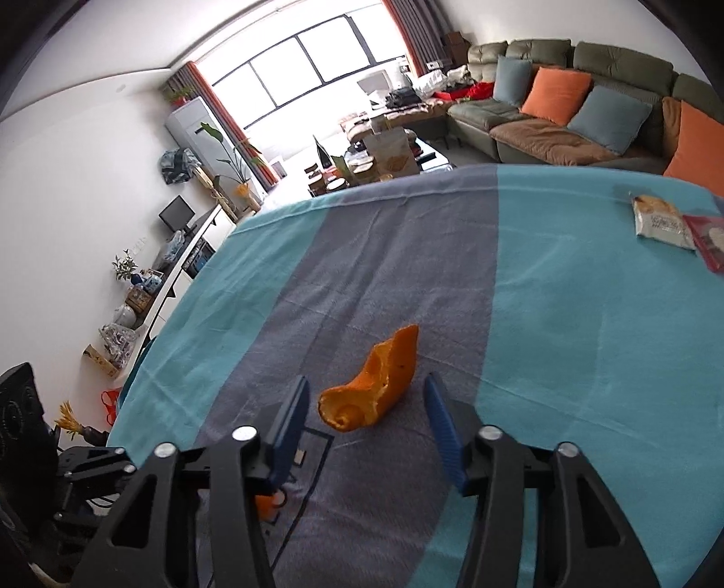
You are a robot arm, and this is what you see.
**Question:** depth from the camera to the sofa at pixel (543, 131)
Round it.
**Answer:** 88 cm

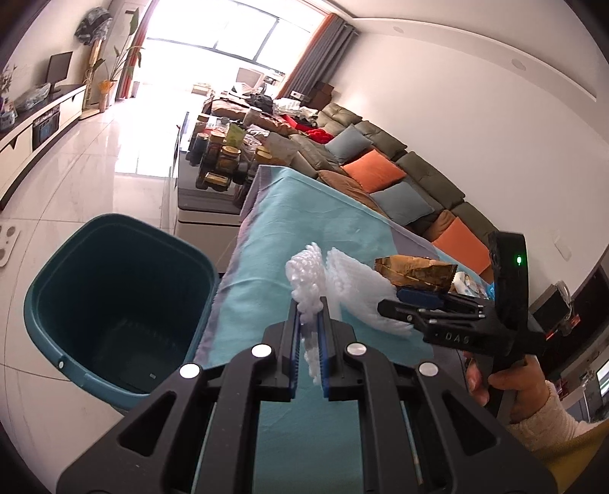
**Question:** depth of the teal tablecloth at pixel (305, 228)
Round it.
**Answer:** 28 cm

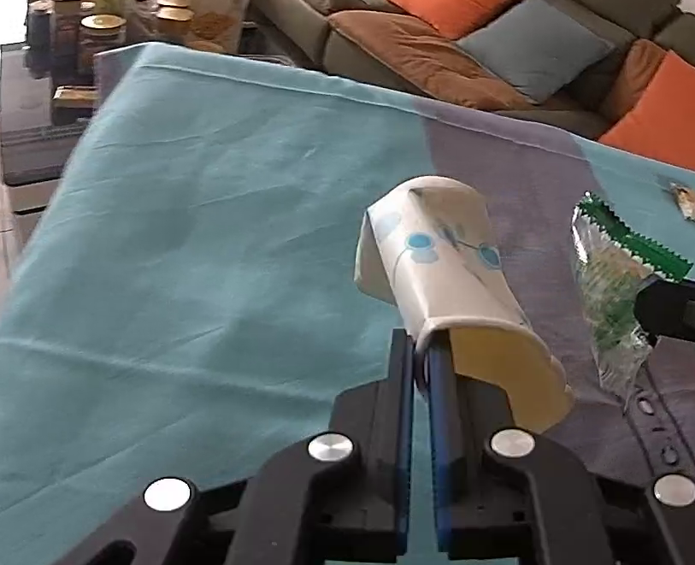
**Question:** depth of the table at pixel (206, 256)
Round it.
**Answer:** 24 cm

